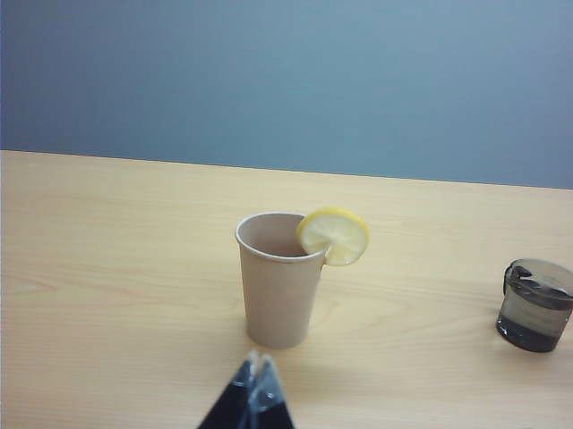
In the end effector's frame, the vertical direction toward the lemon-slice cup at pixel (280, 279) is down.
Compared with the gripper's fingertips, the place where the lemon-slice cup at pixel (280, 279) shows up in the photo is higher.
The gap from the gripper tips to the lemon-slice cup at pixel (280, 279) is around 19.8 centimetres.
